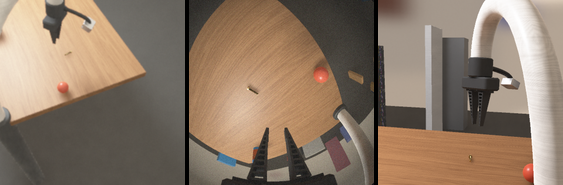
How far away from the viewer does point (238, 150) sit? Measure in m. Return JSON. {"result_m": 0.419}
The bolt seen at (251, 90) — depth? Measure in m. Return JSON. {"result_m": 0.231}
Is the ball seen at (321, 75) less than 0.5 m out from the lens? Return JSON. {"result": true}
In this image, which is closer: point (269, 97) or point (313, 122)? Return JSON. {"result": "point (269, 97)"}
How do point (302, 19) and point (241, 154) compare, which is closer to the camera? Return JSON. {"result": "point (241, 154)"}
